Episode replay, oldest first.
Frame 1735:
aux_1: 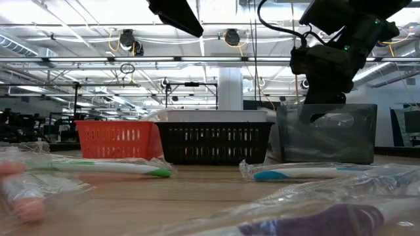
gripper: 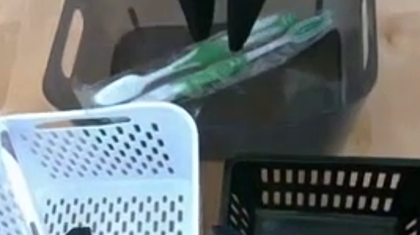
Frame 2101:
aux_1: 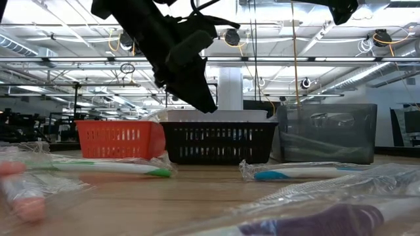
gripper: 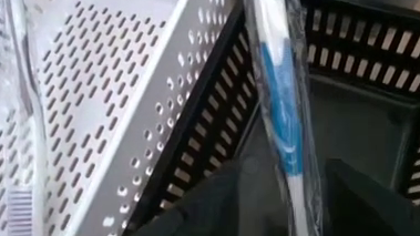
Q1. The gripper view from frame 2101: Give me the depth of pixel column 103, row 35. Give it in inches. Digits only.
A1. 9.3

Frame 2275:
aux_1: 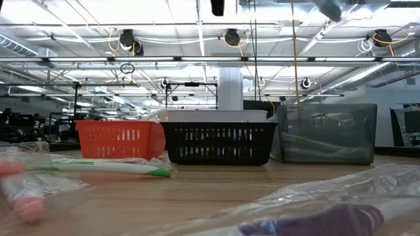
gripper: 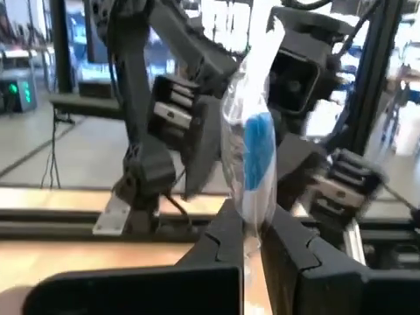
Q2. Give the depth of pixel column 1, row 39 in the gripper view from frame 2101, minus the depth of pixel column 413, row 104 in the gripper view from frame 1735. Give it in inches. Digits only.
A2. -5.7

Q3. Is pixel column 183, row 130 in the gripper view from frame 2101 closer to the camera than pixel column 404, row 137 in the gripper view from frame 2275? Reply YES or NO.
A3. YES.

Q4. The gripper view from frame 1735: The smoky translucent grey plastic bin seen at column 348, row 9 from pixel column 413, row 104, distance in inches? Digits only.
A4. 3.0

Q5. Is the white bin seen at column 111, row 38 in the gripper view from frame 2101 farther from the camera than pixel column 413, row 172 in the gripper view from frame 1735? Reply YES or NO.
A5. NO.

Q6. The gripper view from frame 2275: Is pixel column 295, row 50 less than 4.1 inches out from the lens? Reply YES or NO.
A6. NO.

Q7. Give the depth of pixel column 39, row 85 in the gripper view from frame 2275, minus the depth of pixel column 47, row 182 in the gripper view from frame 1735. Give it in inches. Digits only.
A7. 172.9

